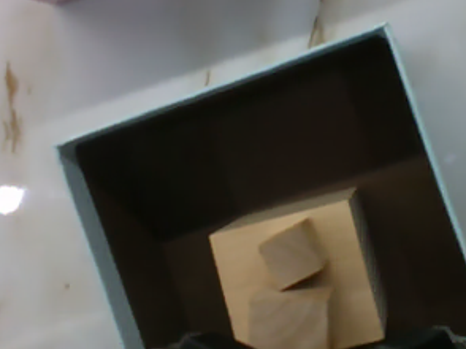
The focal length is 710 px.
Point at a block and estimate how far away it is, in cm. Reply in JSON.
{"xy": [290, 281], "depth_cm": 27.5}
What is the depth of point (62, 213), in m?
0.364
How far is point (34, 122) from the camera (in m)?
0.364
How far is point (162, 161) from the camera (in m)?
0.354
